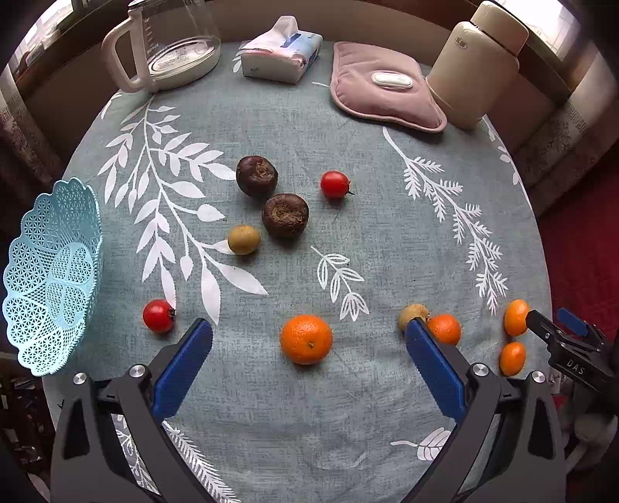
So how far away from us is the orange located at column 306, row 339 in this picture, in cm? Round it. Approximately 17 cm
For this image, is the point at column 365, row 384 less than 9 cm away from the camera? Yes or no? No
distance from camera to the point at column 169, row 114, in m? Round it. Approximately 0.25 m
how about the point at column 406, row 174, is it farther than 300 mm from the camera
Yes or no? No
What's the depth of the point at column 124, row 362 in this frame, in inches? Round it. Approximately 6 in
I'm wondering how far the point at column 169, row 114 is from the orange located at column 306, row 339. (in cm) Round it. Approximately 33 cm
